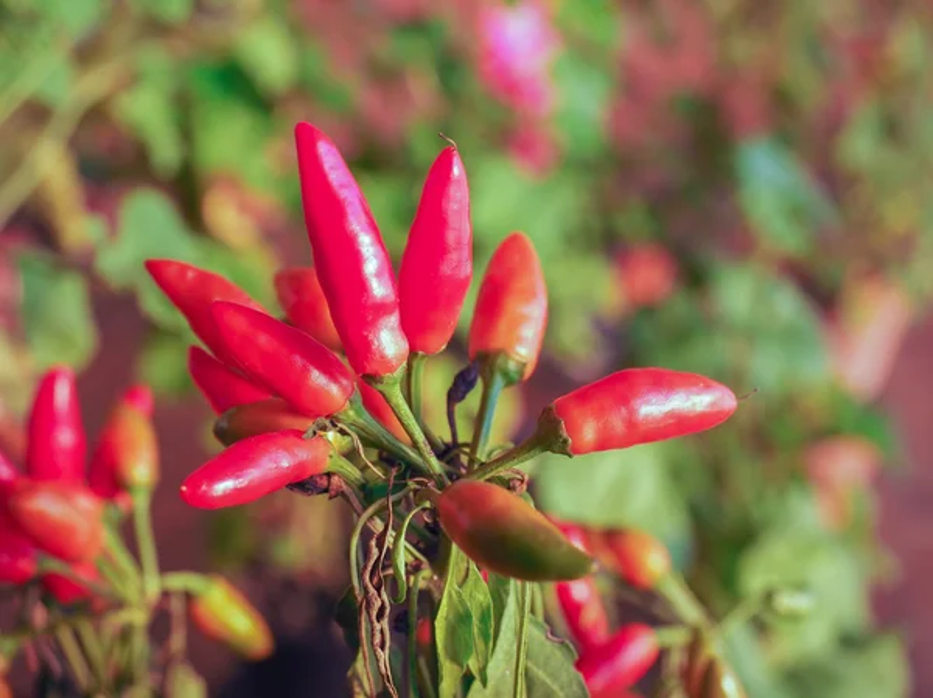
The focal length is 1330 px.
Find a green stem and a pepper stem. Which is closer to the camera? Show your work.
Green stem: at (146, 541), depth ≈ 31.5 cm
Pepper stem: at (409, 422), depth ≈ 25.1 cm
Depths: 25.1 < 31.5
Closer to the camera: pepper stem
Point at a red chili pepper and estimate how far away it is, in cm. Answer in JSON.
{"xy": [349, 257], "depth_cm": 24.7}
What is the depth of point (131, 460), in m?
0.315
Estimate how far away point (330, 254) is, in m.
0.247
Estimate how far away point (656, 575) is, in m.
0.341
